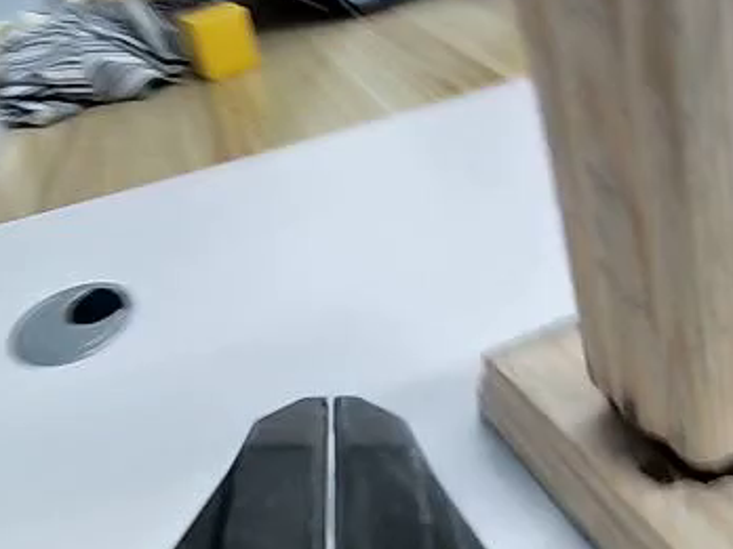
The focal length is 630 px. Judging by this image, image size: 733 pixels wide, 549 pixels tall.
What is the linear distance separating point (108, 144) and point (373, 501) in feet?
1.506

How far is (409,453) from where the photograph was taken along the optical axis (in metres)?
0.072

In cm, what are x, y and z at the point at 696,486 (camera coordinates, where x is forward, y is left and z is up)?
(14.9, -7.5, -4.9)

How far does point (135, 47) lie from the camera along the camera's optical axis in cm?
58.0

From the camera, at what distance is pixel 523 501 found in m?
0.182

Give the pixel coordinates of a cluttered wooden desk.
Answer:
(148, 116)

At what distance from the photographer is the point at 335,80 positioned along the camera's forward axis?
0.493 meters

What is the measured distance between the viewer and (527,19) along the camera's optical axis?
0.119 metres

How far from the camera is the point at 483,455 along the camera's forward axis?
19.7 centimetres

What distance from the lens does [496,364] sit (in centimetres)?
19.1

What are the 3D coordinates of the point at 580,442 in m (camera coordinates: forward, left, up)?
(0.164, -0.054, -0.043)

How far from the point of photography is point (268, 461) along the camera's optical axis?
7.0cm
